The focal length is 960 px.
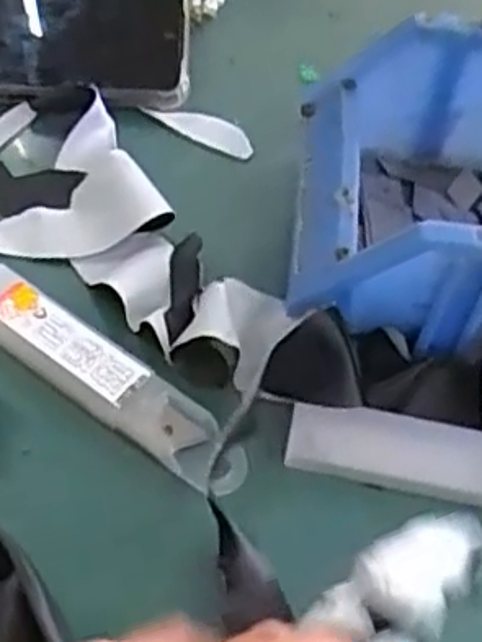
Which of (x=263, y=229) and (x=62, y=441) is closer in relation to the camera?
(x=62, y=441)

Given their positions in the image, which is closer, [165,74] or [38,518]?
[38,518]

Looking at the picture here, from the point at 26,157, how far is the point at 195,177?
0.077 metres

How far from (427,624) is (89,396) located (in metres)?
0.141

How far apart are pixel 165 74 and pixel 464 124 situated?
0.140m

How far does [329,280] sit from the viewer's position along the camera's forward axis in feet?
1.138

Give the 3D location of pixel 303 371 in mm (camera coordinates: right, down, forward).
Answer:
(22, 18, 353)

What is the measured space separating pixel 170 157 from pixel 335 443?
0.166 meters

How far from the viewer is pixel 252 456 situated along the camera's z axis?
1.141 ft

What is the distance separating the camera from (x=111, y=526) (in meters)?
0.329

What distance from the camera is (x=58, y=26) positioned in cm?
46.8

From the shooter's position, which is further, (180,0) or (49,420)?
(180,0)

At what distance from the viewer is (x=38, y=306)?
367mm

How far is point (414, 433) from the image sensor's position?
1.155 feet

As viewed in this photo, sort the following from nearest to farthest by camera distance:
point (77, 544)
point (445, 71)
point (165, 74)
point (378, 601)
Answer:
point (378, 601), point (77, 544), point (445, 71), point (165, 74)

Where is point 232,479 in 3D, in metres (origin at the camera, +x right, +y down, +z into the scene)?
(-0.003, 0.056, 0.343)

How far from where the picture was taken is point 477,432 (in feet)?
1.161

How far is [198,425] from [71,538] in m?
0.060

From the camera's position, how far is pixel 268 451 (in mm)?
350

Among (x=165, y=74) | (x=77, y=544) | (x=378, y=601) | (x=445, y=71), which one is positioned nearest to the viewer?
(x=378, y=601)

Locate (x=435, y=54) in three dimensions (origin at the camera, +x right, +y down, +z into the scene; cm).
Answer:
(8.0, -11.0, 39.7)

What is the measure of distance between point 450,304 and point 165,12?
220 mm

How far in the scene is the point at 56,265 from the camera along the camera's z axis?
393 millimetres
